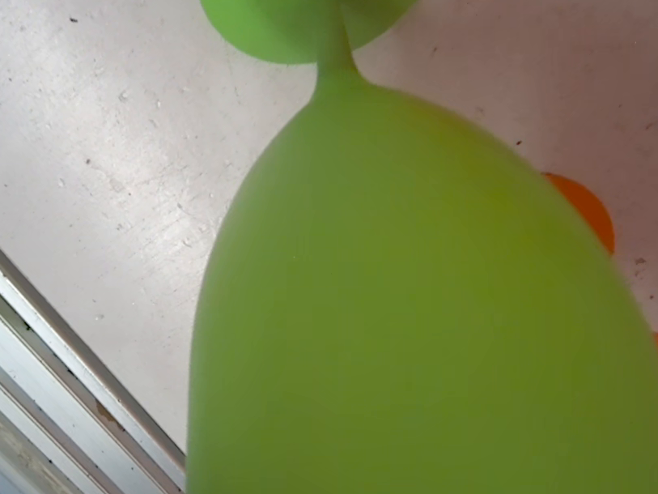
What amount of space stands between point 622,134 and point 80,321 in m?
0.233

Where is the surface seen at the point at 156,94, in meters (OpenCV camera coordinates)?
(-0.067, -0.055, 0.201)

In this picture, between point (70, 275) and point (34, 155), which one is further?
point (70, 275)

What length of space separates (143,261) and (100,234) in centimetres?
2.2

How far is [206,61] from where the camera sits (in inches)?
7.87

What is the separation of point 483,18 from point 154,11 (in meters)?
0.116

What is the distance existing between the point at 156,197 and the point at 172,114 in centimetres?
3.4

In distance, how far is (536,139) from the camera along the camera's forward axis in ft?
0.770

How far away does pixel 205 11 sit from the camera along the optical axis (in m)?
0.193

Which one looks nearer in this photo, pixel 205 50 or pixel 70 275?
pixel 205 50

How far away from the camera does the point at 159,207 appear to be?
0.221 meters

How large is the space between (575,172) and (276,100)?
0.389ft

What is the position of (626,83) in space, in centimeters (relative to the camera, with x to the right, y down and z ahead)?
(10.1, -5.4, 23.1)

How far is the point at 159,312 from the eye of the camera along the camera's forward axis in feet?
0.795

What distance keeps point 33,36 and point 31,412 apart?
18.1 centimetres

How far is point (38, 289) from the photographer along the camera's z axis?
0.749ft

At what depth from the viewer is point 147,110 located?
0.203 metres

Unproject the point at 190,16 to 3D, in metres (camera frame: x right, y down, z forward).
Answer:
(-0.051, -0.078, 0.193)

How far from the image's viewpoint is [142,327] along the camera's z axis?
9.62 inches

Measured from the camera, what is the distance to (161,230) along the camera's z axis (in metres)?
0.225
